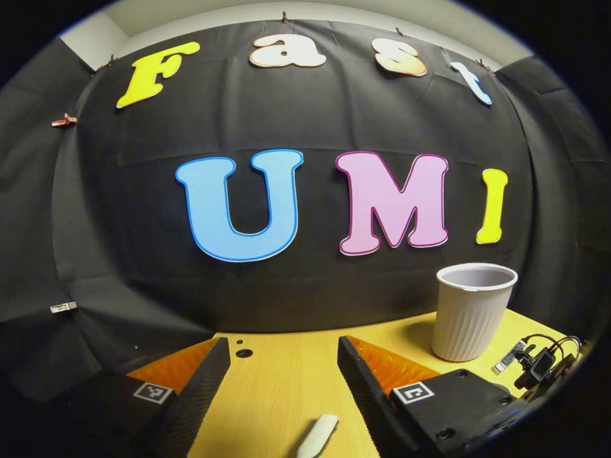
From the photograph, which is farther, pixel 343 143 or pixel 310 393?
pixel 343 143

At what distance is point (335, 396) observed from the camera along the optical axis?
365 millimetres

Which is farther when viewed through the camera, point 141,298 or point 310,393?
point 141,298

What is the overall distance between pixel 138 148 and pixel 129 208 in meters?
0.220

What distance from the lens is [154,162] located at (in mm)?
529

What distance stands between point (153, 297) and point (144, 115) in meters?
0.696

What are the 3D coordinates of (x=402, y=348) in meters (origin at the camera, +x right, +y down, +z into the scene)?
(0.290, 0.380, 0.520)

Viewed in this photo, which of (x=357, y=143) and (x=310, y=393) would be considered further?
(x=357, y=143)

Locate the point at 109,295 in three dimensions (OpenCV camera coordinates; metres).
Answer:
(-0.629, 0.243, 0.496)

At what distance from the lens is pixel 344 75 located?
1.836 feet

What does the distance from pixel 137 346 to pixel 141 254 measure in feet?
1.179

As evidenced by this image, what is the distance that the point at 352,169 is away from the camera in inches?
23.04

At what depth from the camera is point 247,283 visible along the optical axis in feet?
1.996

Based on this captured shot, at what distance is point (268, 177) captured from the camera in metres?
0.566

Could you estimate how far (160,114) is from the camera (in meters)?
0.518

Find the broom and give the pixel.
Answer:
(308,445)

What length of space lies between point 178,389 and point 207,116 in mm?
685

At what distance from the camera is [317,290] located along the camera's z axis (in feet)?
2.072
